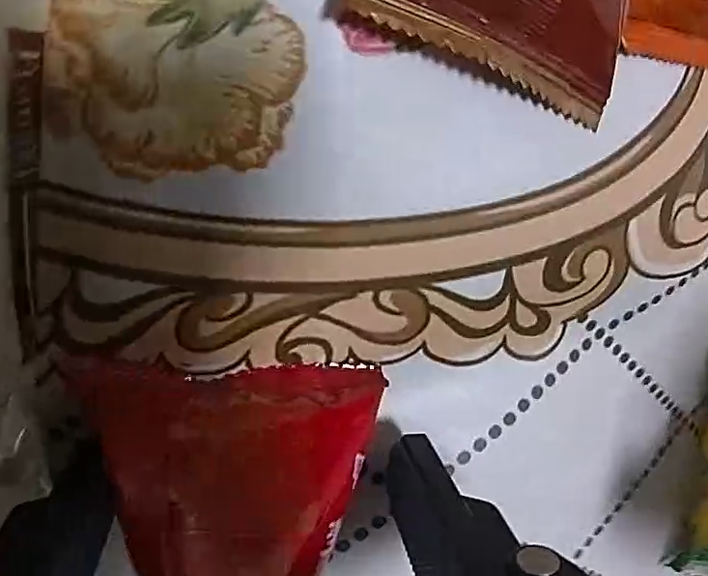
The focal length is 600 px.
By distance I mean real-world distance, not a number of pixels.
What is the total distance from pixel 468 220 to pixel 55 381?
8.0 cm

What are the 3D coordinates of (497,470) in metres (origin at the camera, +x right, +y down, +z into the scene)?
(0.033, 0.040, 0.125)

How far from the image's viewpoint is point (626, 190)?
0.392 ft

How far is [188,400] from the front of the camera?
0.093m

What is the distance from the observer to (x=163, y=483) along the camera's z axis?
0.088 m

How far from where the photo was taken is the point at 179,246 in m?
0.094

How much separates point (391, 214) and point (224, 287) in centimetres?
3.2

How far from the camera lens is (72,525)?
8.0 cm

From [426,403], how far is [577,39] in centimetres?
7.7

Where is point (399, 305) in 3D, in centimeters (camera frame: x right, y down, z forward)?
(0.8, 0.3, 10.9)

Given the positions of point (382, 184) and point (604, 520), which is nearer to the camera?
point (382, 184)

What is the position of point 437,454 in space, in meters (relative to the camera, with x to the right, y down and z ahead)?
(0.017, 0.032, 0.112)

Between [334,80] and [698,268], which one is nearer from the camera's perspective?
[334,80]

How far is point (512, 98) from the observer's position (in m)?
0.105

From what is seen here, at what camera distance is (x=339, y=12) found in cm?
9.2

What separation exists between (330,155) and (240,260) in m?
0.023

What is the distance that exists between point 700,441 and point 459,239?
0.106 m

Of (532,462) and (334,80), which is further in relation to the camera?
(532,462)

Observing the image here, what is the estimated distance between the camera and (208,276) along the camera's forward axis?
0.097 m

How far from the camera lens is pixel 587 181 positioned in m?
0.115

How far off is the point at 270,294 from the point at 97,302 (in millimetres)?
30
